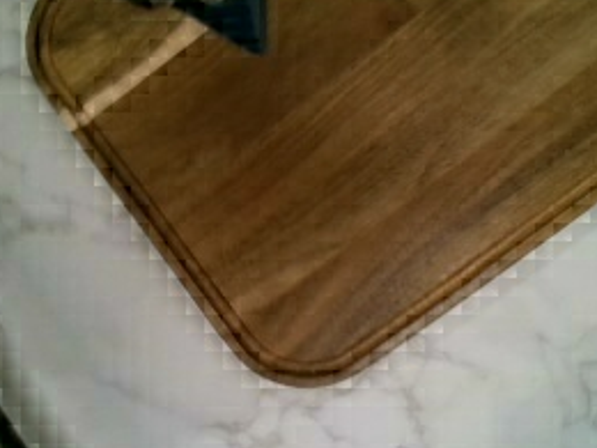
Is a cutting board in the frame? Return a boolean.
true

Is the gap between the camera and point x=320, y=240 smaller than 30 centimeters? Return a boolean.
false

